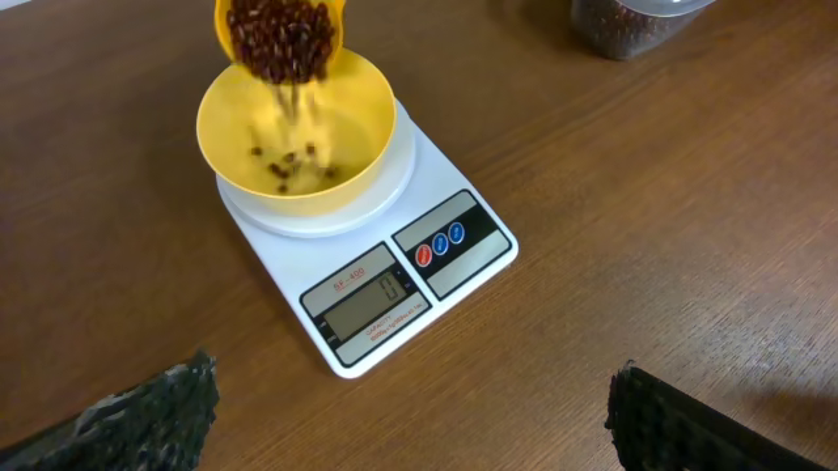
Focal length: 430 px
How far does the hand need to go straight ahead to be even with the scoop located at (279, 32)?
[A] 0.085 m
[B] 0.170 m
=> [B]
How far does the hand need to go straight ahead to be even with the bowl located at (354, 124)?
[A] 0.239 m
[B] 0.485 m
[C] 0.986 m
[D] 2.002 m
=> [A]
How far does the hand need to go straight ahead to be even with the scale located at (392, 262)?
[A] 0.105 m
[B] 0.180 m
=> [B]
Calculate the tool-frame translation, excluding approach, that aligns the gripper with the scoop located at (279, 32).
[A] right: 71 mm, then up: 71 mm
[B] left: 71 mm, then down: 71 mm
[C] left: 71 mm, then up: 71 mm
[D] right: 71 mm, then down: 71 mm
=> [C]
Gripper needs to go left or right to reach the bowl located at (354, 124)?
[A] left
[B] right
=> [A]
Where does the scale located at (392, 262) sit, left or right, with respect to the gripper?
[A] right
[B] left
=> [B]
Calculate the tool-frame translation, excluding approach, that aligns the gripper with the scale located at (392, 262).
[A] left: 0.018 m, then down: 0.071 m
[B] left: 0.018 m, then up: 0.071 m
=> [A]
